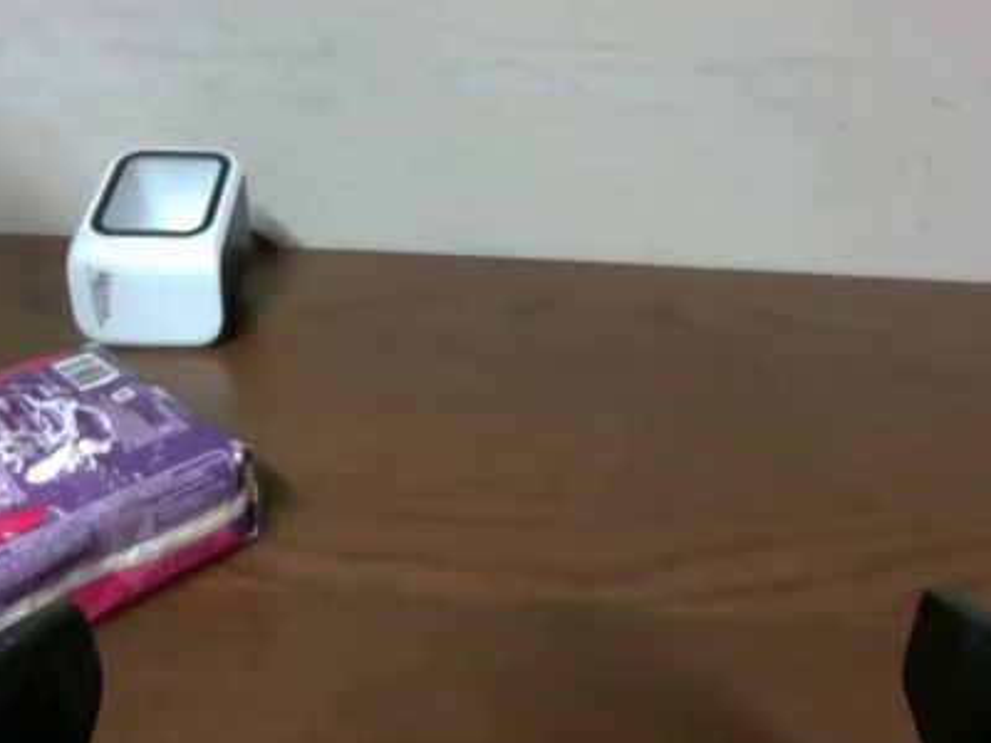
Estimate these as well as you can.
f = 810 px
<question>What vertical direction in the picture is the printed barcode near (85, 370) from the purple packet, up or down?
A. up
B. down</question>
<answer>A. up</answer>
<question>So in this frame, is the printed barcode off to the left or the right of the gripper?
A. left
B. right</question>
<answer>A. left</answer>
<question>Would the gripper's fingertips pass the purple packet on a forward move of 10 cm?
A. Yes
B. No</question>
<answer>B. No</answer>
<question>which way do i move the gripper sideways to get away from the purple packet?
A. right
B. left</question>
<answer>A. right</answer>
